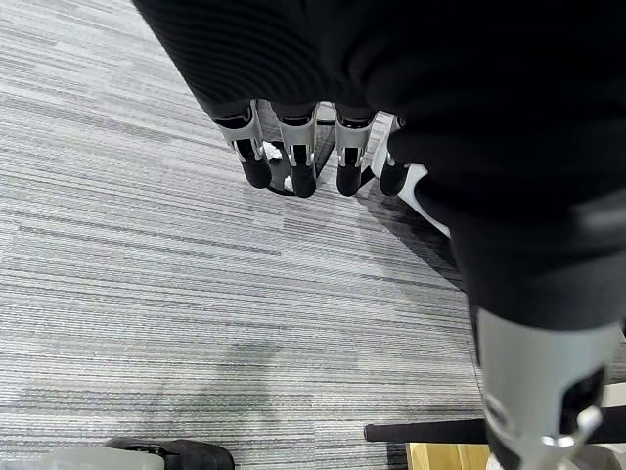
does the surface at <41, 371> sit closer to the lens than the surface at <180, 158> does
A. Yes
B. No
A
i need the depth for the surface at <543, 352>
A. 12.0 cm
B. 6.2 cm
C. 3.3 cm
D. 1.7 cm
B
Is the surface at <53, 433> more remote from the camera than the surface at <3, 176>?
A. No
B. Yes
A
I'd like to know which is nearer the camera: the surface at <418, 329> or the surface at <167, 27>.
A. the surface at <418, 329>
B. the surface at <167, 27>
B
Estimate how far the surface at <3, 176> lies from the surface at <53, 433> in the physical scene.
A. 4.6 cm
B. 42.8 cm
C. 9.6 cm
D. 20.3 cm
B
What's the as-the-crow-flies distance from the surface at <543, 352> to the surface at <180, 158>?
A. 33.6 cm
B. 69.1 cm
B
